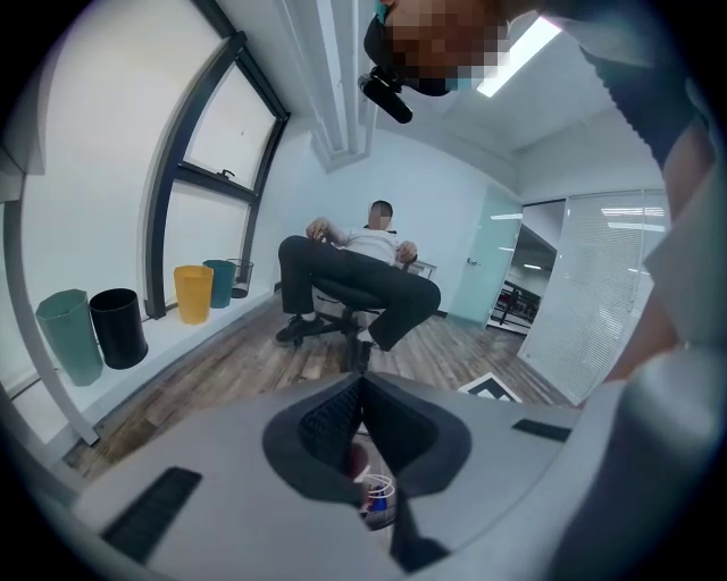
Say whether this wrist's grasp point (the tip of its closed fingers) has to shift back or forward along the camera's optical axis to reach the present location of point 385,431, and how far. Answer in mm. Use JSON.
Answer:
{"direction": "back", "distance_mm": 32}

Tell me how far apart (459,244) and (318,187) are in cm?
217.2

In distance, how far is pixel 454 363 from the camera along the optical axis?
4.252ft

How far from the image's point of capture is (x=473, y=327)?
2508 mm

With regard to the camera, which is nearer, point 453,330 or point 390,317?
point 390,317

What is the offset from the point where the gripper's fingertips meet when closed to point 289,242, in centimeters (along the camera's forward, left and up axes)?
(71.2, 38.1, 29.8)

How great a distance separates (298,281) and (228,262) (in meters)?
0.628

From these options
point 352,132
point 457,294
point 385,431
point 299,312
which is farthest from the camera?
point 457,294

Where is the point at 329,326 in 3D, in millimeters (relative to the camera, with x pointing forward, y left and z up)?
(1132, 216, -248)

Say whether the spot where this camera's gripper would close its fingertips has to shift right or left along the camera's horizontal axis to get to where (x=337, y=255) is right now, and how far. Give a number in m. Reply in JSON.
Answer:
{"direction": "left", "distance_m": 0.141}

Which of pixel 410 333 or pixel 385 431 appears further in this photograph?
pixel 410 333

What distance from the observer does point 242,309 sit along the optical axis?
1116 millimetres

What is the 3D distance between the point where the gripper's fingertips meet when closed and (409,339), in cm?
156.6

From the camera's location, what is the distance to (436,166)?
2053mm

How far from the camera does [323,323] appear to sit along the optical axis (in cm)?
107.7

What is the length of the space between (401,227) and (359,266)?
159.4cm

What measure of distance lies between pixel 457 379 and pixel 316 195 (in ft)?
8.464

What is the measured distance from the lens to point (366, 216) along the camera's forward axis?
222.7cm

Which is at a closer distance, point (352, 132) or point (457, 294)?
point (352, 132)

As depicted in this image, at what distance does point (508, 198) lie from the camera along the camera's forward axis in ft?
6.922

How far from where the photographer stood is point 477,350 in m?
1.675

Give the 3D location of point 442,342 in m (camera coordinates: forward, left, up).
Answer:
(1.673, -0.854, -0.557)

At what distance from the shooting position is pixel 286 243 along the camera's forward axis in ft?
2.696

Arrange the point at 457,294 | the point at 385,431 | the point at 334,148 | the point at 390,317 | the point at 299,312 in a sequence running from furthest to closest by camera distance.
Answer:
the point at 457,294 → the point at 334,148 → the point at 299,312 → the point at 390,317 → the point at 385,431

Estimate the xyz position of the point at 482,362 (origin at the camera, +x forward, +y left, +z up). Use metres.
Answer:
(1.399, -1.178, -0.716)

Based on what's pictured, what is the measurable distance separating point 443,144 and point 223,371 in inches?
136.58

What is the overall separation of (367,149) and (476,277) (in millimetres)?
2473
